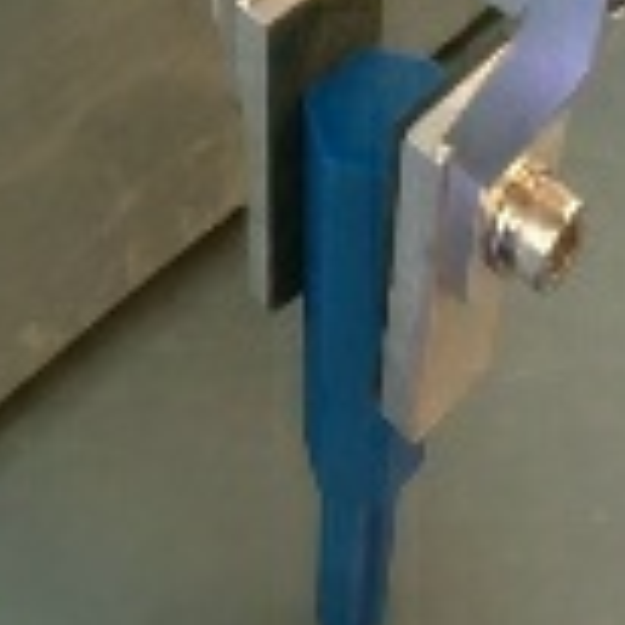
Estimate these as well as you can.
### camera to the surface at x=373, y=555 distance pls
20.3 centimeters.

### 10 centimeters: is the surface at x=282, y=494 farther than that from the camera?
Yes.

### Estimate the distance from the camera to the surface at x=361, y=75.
15.4 centimeters.

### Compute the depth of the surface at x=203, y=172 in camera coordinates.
27.8 centimeters.

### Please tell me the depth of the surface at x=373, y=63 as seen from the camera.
15.5 centimeters.

